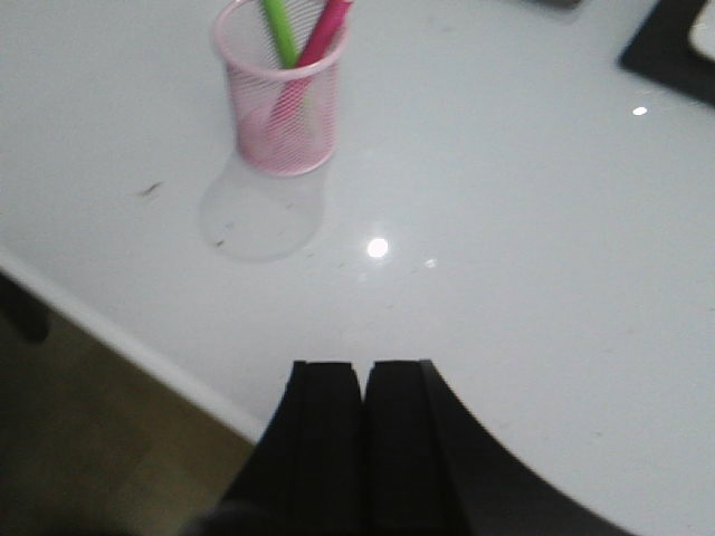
Comparing the spot at pixel column 104, row 456 and the spot at pixel column 313, row 488, the smaller distance from the camera belongs to the spot at pixel column 313, row 488.
The camera sees the spot at pixel column 384, row 266 at a depth of 0.39 m.
The spot at pixel column 584, row 111 appears at a camera distance of 0.49 m.
The estimated distance from the spot at pixel column 616, row 410 to the spot at pixel column 20, row 182 is 0.44 m.
The spot at pixel column 441, row 72 lies at a distance from the spot at pixel column 584, row 111 of about 0.13 m.
Relative to the camera, the spot at pixel column 20, row 182 sits at a depth of 0.41 m.
The spot at pixel column 441, row 72 sits 0.50 m from the camera.
The distance from the camera to the spot at pixel column 616, row 410 is 0.34 m.
